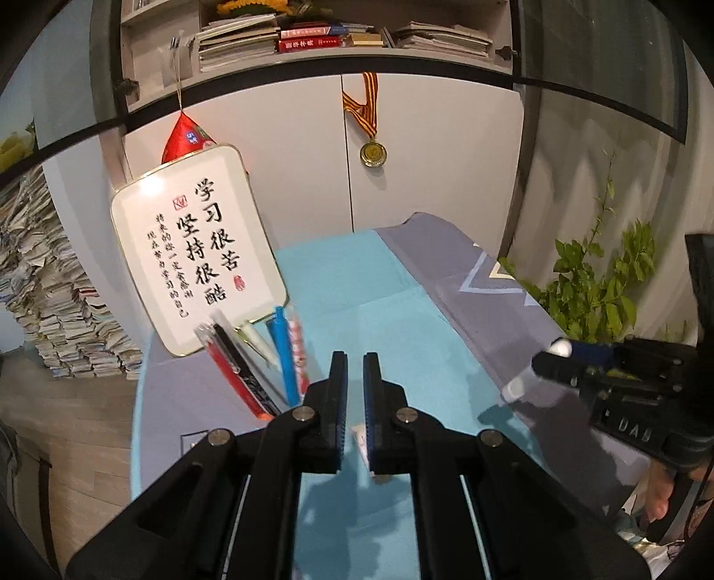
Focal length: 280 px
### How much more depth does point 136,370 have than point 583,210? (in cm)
About 26.5 cm.

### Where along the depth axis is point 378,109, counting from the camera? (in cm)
The camera is 51.6 cm from point 378,109.

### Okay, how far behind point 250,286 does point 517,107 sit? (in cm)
Just about 21.6 cm.

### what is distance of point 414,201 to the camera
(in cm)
It's 69.6 cm away.

